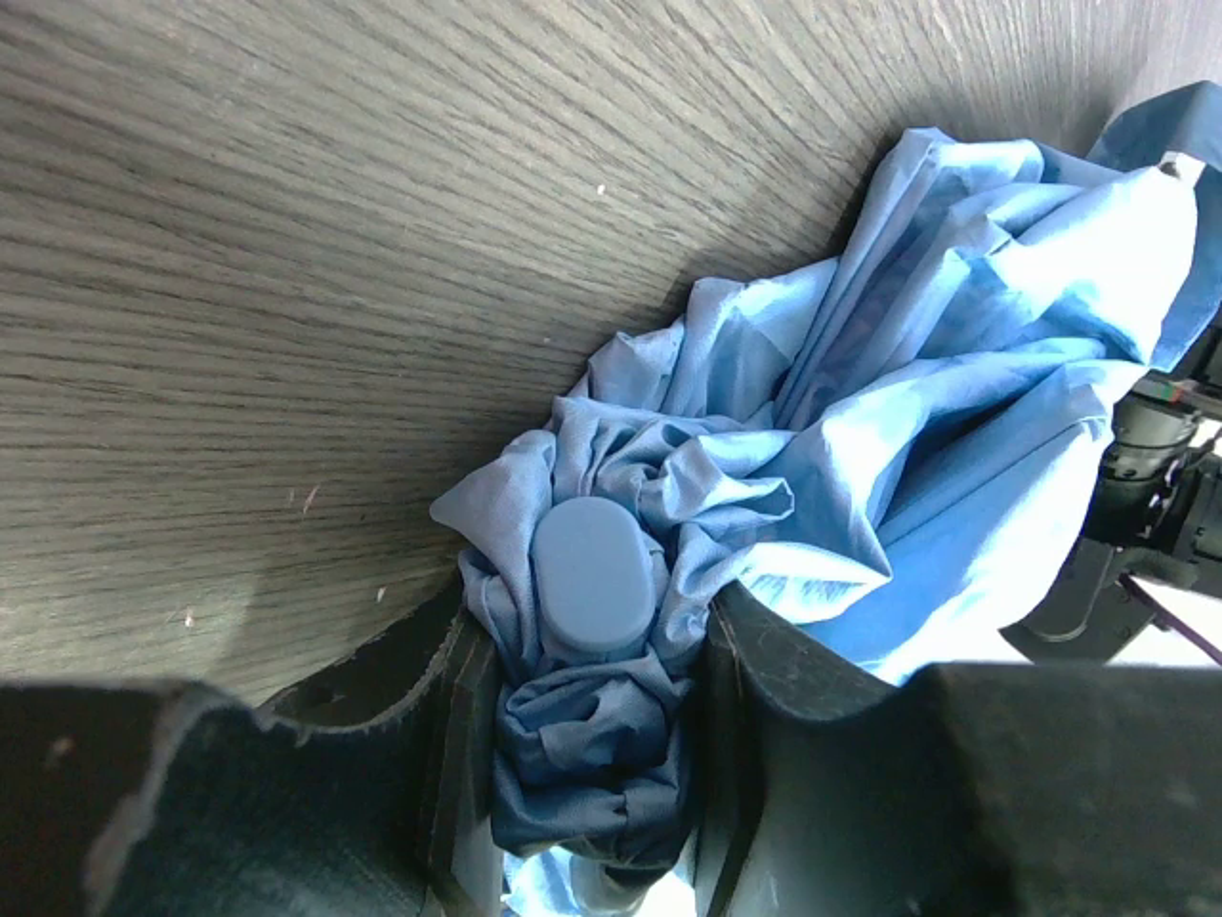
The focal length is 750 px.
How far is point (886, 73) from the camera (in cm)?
15.6
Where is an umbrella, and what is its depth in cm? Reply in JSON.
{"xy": [863, 434], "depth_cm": 14.5}
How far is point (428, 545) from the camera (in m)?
0.134
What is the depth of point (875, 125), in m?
0.166
